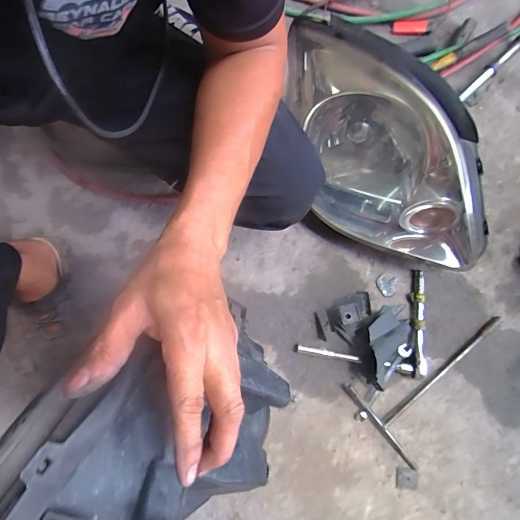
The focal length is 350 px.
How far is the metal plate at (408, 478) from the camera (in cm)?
59.9
